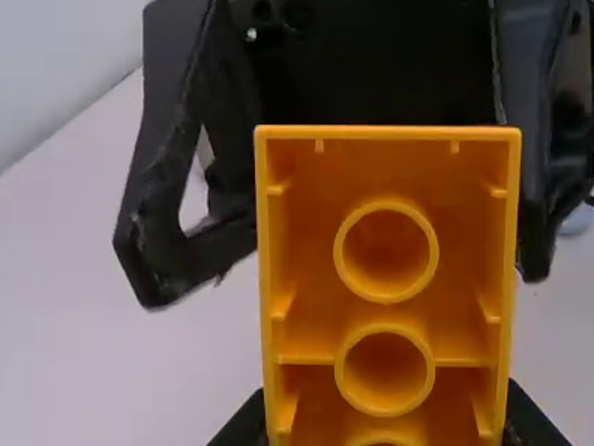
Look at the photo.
closer one (the surface at (582,440), the surface at (176,153)) ... surface at (176,153)
relative depth the surface at (218,242) wrt the surface at (476,227) (centimeters) ... 4.1
depth to the surface at (345,188) (centimeters) ... 8.1
d(the surface at (35,380), the surface at (176,153)) (centimeters) ... 34.3
